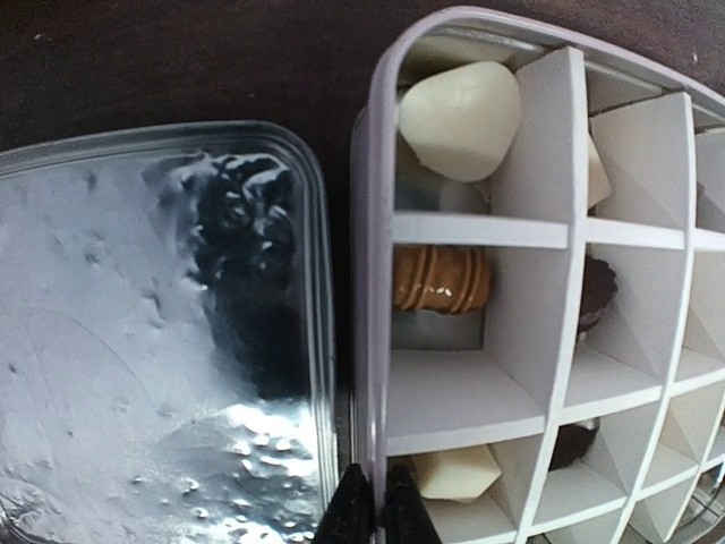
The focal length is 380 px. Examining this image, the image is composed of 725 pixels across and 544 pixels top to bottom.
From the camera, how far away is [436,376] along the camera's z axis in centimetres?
10.6

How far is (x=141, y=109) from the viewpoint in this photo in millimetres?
102

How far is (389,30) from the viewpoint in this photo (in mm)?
110

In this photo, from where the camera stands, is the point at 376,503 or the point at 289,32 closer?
the point at 376,503

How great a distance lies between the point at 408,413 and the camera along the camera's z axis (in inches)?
3.41

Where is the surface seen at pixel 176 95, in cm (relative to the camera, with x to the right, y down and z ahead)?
(-6.4, -6.2, 10.4)

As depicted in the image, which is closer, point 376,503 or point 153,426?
point 376,503

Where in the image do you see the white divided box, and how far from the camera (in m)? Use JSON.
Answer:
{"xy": [532, 232], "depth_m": 0.075}

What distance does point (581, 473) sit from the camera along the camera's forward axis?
0.376ft

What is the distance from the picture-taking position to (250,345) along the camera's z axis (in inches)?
4.70

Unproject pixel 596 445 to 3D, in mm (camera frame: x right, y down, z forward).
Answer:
(83, 60, 116)

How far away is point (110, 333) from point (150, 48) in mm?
100

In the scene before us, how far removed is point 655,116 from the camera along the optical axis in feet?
0.286

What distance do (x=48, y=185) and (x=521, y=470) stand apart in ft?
0.587

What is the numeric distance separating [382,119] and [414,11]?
0.269ft

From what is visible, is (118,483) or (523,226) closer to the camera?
(523,226)

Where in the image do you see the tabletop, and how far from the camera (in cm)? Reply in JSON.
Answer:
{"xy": [171, 58], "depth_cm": 10.1}

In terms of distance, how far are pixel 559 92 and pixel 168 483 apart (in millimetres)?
182

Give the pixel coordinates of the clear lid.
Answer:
(126,341)

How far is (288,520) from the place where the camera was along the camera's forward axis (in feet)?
0.432
